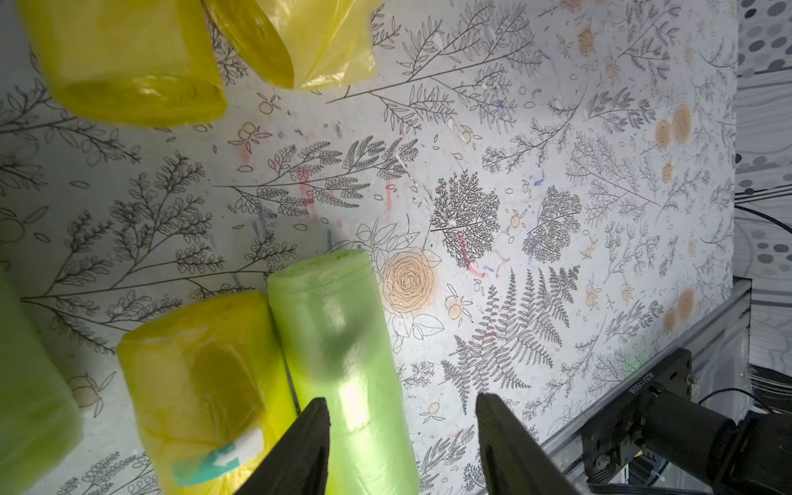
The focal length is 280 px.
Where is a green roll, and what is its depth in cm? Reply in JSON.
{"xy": [326, 303], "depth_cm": 11.6}
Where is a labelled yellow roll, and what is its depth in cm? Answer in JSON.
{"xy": [201, 359], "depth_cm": 9.5}
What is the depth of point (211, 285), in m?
0.138
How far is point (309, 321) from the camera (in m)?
0.116
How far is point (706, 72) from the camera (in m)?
0.315
